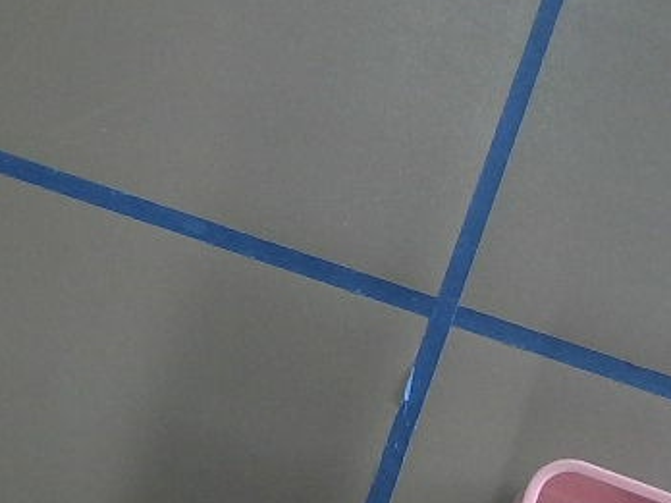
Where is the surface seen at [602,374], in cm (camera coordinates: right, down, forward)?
(12.0, 5.5, 38.8)

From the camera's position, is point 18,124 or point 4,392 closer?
point 4,392

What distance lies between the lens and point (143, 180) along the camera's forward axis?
1.403ft

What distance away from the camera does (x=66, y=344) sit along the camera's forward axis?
41.2cm

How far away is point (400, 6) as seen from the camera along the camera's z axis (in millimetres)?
437

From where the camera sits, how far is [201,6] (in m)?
0.445

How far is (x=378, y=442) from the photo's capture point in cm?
39.0

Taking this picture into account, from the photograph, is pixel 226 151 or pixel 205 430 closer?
pixel 205 430

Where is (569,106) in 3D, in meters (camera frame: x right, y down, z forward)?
(0.110, -0.068, 0.418)

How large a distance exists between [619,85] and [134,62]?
229 mm

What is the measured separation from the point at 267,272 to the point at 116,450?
0.102 metres

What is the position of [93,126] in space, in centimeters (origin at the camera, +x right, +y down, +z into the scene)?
(-11.1, -5.7, 43.6)

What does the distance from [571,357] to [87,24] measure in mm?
276

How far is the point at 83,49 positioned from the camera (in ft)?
1.461

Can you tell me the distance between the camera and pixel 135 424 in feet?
1.316

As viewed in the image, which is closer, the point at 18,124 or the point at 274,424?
the point at 274,424

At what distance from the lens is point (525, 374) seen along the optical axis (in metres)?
0.391

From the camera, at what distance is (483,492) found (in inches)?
14.99

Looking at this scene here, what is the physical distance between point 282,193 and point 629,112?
16.7cm

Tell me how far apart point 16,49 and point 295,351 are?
0.197 m

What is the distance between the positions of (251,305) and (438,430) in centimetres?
10.2
